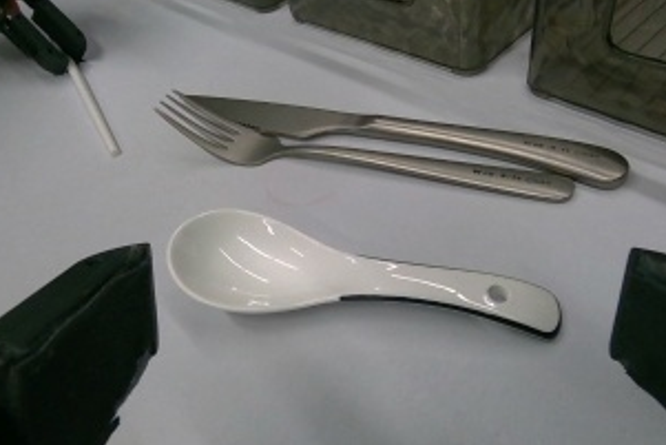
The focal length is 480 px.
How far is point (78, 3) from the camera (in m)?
0.443
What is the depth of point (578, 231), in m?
0.169
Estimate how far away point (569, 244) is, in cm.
16.7
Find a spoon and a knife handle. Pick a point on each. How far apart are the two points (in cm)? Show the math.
Spoon: pixel (253, 268), depth ≈ 17.9 cm
Knife handle: pixel (583, 162), depth ≈ 18.5 cm
Offset across the image ≈ 13.2 cm
Depth offset = 18.5 − 17.9 = 0.6 cm
Straight-line distance = √(offset across the image² + depth offset²) = √(13.2² + 0.6²) = 13.2 cm
